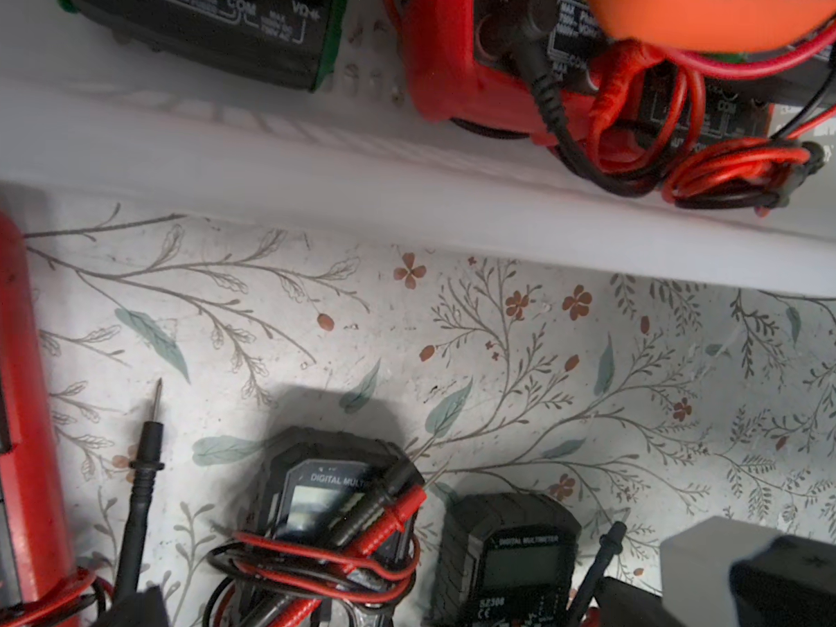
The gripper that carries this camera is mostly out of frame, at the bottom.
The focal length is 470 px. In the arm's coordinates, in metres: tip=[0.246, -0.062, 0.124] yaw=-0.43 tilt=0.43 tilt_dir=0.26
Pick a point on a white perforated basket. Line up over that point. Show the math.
White perforated basket: at (361, 201)
Where the gripper would land: (300, 448)
Offset right in the image ≈ -0.001 m
Offset up in the image ≈ 0.075 m
Image right, in the arm's axes = (cos(yaw), sin(yaw)) = (cos(-0.43), sin(-0.43)) = (0.909, -0.417)
Image up, in the arm's axes = (-sin(yaw), cos(yaw)) = (0.417, 0.909)
Move = offset right × image right + offset up × image up = -0.001 × (0.909, -0.417) + 0.075 × (0.417, 0.909) = (0.030, 0.069) m
Goal = tip + move = (0.246, -0.062) + (0.030, 0.069) = (0.276, 0.007) m
Length of the move = √(0.030² + 0.069²) = 0.075 m
Lined up to begin with (within 0.02 m)? 0.075 ≥ 0.02, so no
